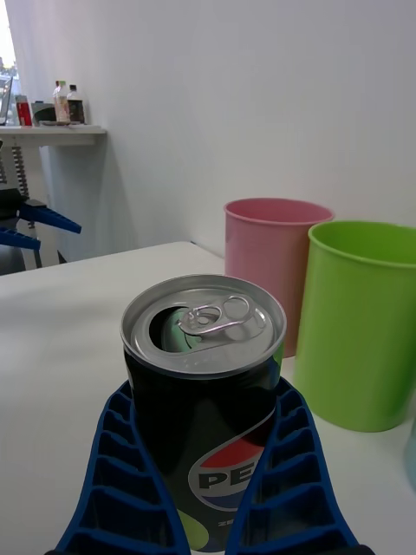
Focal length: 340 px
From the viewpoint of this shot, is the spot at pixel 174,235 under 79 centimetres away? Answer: no
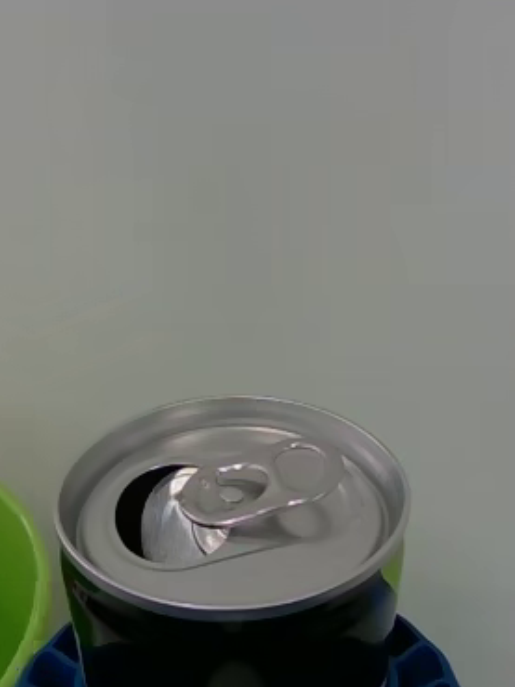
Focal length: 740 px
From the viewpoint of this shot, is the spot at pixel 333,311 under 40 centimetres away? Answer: yes
